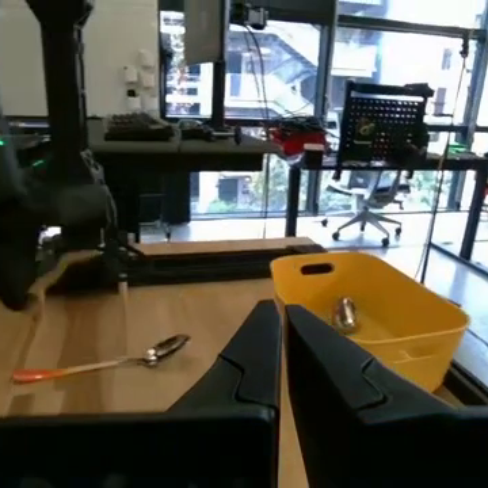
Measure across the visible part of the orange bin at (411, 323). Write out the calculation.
Actual size ≈ 21.4 cm
Edges: (288, 256), (454, 355)
Size in pixels = √((454 − 288)² + (355 − 256)²) = 193 px
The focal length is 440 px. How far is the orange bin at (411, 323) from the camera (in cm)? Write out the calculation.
Depth = focal length × actual size ÷ size in pixels = 440 × 21.4 ÷ 193 = 48.8 cm
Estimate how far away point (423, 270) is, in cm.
279.8
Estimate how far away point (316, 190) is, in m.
3.54
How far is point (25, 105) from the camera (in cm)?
266.9
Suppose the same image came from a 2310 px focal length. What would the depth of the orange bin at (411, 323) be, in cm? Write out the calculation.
Depth = focal length × actual size ÷ size in pixels = 2310 × 21.4 ÷ 193 = 256.1 cm
